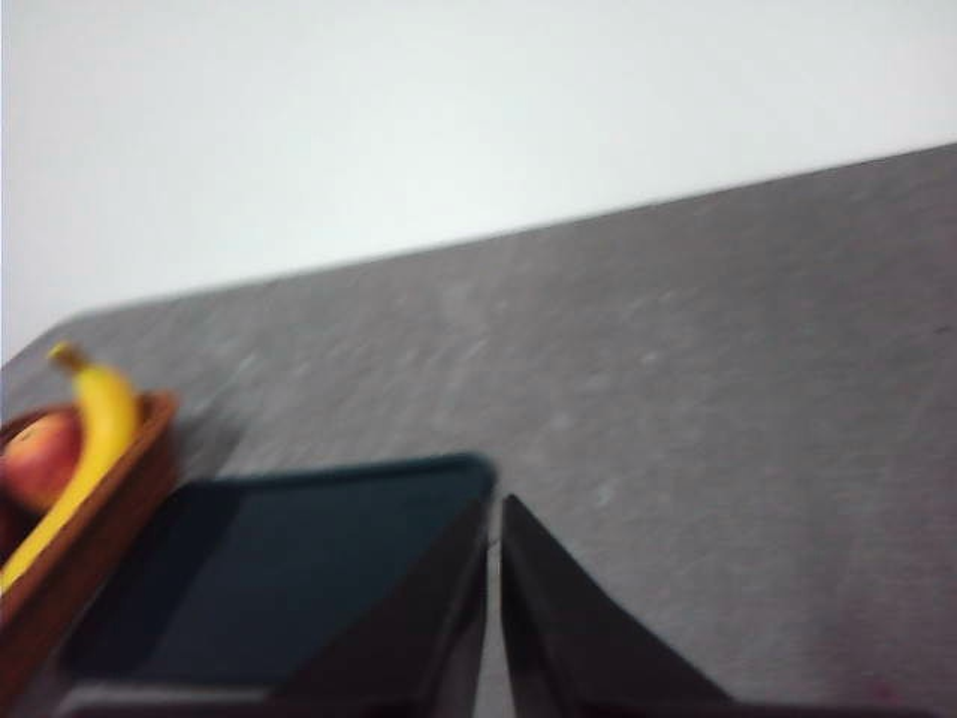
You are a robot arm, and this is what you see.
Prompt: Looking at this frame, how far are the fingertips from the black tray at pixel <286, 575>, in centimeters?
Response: About 34.9 cm straight-line.

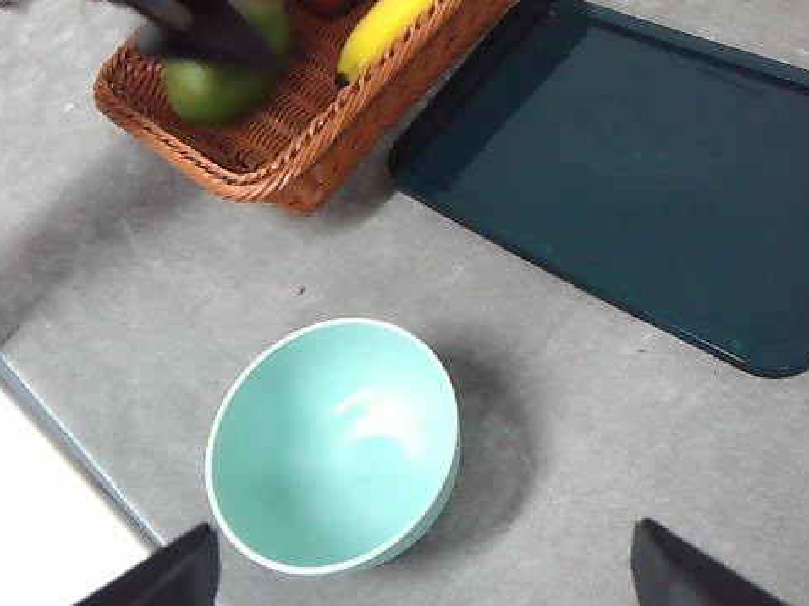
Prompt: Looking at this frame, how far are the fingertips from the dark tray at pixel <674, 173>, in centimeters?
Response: About 33.5 cm straight-line.

